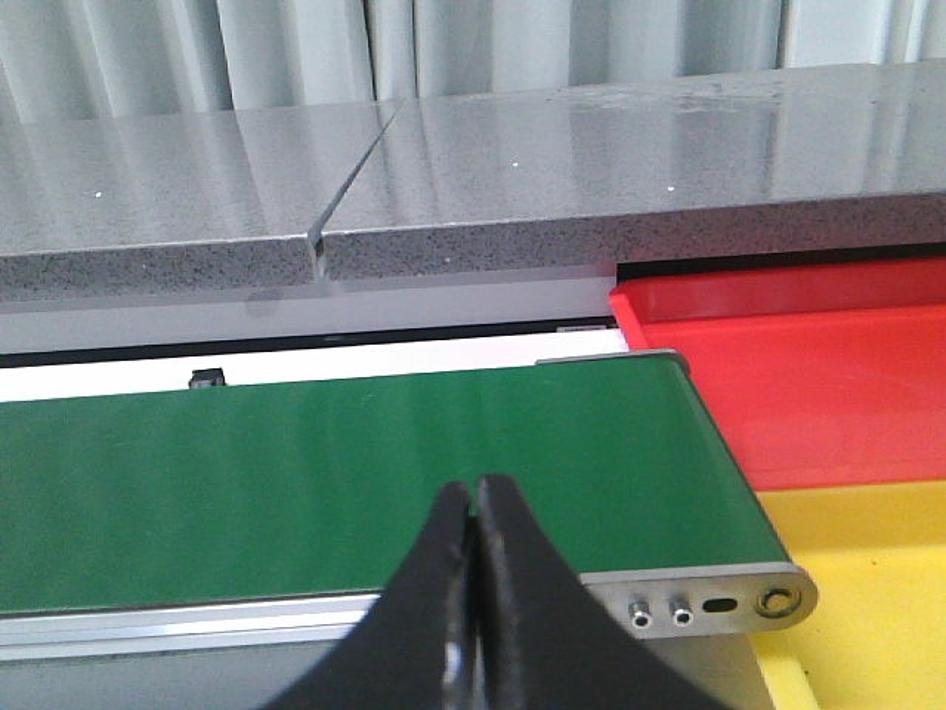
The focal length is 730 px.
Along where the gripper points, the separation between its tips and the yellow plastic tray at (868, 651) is 133 mm.
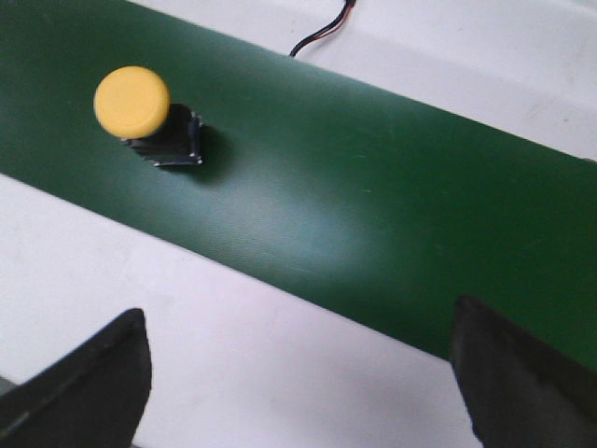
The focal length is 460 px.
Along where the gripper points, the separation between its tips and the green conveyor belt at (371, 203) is 177 mm.
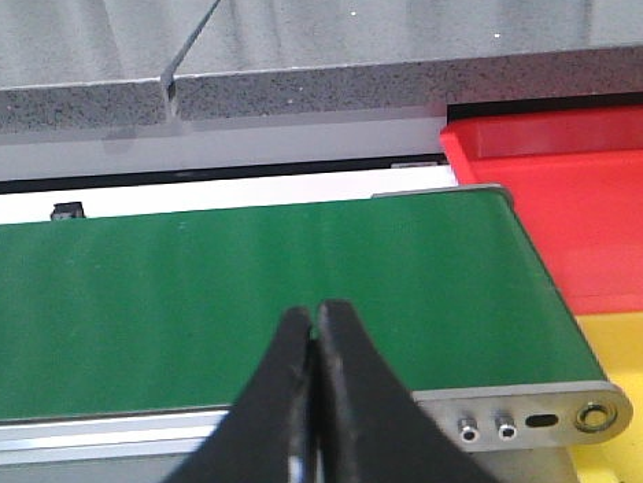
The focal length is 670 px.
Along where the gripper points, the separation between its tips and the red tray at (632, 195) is 361 mm.
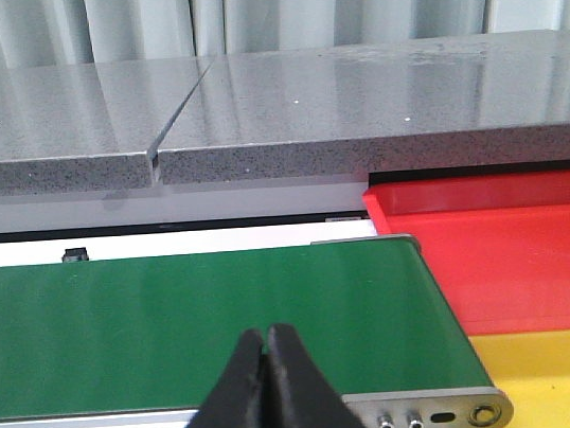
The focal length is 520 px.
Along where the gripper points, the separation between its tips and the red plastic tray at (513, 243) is 360 mm.
